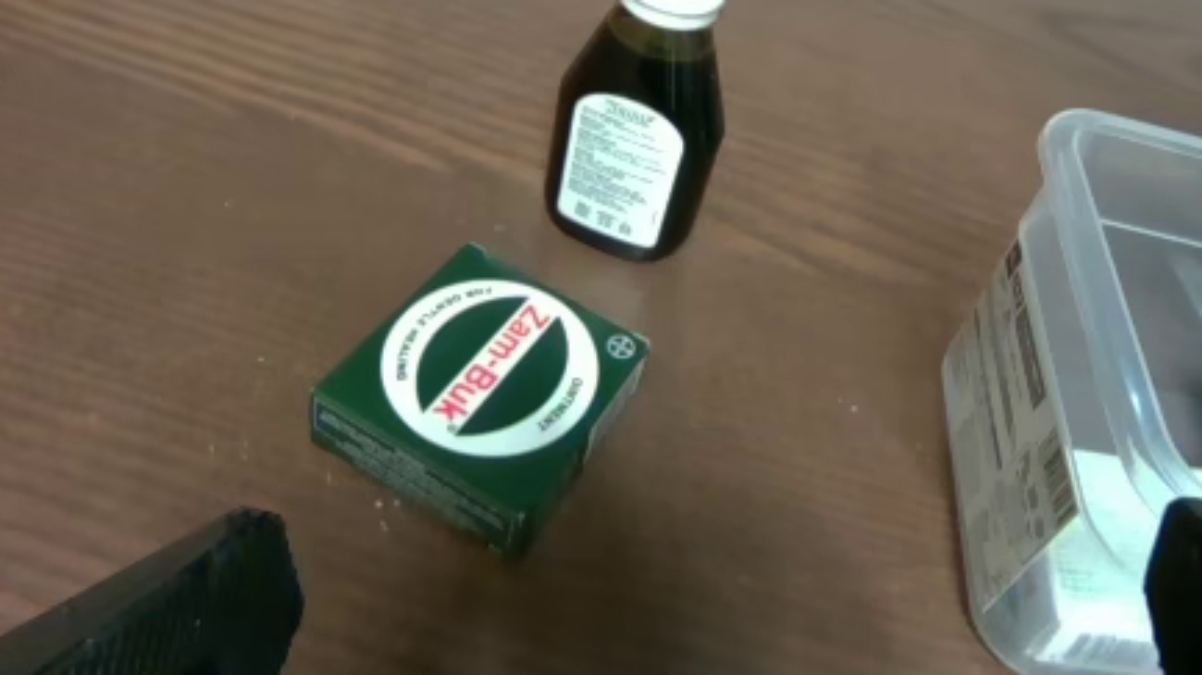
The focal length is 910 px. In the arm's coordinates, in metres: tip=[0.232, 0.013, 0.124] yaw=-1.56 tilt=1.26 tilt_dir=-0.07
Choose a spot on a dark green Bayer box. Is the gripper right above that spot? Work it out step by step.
Dark green Bayer box: pixel (467, 406)
Where the gripper would land: below the image
Error right in the image ≈ -0.032 m
Error up in the image ≈ 0.087 m
Image right, in the arm's axes = (cos(yaw), sin(yaw)) = (cos(-1.56), sin(-1.56)) = (0.011, -1.000)
Image up, in the arm's axes = (-sin(yaw), cos(yaw)) = (1.000, 0.011)
Move = error right × image right + error up × image up = -0.032 × (0.011, -1.000) + 0.087 × (1.000, 0.011) = (0.087, 0.033) m
New position = tip + move = (0.232, 0.013) + (0.087, 0.033) = (0.319, 0.046) m
Length of the move = √(0.087² + 0.033²) = 0.093 m
Lined up (within 0.02 m)? 0.093 ≥ 0.02, so no
